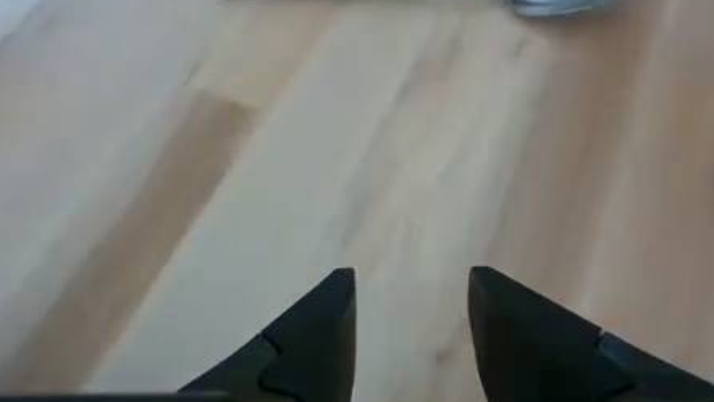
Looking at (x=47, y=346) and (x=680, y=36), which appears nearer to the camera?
(x=47, y=346)

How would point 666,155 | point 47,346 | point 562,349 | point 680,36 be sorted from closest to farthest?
point 562,349 < point 47,346 < point 666,155 < point 680,36

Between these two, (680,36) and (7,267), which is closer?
(7,267)

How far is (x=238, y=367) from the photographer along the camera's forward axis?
65 millimetres

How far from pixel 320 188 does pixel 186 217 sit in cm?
4.5

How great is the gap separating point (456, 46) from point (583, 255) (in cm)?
9.2

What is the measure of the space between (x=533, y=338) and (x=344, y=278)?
0.125ft

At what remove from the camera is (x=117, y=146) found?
186 mm

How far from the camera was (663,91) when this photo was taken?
0.188m

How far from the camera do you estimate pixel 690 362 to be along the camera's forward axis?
14.7cm

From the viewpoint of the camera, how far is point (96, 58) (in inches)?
8.01

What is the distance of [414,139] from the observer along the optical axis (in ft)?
0.600

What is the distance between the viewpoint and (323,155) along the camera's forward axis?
0.181m

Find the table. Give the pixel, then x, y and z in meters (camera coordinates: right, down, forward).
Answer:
[411, 315], at (0.016, 0.034, 0.156)

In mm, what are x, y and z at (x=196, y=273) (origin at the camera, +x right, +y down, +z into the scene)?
(-50, 23, 164)

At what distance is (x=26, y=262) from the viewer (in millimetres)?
167

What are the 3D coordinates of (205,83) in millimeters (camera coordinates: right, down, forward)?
(-57, -44, 197)

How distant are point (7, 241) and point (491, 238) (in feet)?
0.516
